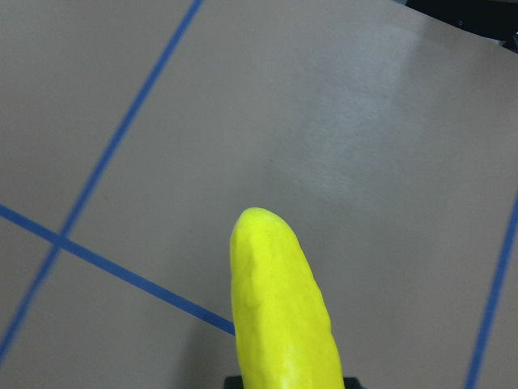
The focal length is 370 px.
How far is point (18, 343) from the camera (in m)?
0.361
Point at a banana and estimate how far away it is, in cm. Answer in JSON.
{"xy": [285, 342], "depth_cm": 14.0}
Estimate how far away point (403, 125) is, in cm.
40.0
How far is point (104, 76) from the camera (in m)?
0.427
